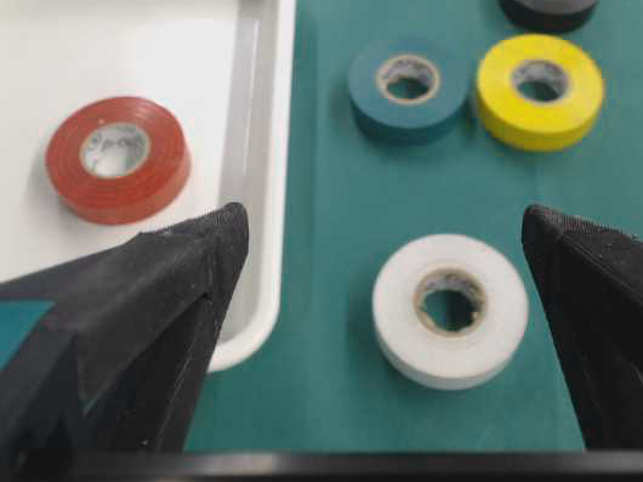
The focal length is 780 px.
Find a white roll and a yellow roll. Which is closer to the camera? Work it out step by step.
White roll: pixel (441, 358), depth ≈ 37.4 cm
Yellow roll: pixel (529, 123), depth ≈ 45.0 cm
Compare the depths: 37.4 < 45.0
Answer: white roll
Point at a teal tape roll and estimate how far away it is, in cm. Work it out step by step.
Pixel: (394, 117)
Edge pixels: (350, 91), (466, 91)
Size in the image = 466 - 350 = 116 px
True size ≈ 6.9 cm
Distance = focal length × true size / size in the image = 780 × 6.9 / 116 = 46.4 cm
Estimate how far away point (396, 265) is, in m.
0.40
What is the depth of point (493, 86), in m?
0.46
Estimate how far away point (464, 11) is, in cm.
52.5
